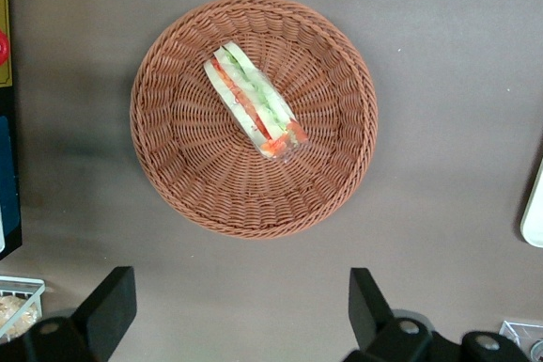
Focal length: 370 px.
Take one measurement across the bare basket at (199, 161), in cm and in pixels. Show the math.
Actual span ≈ 29.0 cm
Edges: (131, 117), (377, 117)
Span in the image = 377 − 131 = 246 px
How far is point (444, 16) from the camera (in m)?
0.438
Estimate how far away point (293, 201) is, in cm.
48.8
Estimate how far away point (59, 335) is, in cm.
10.1
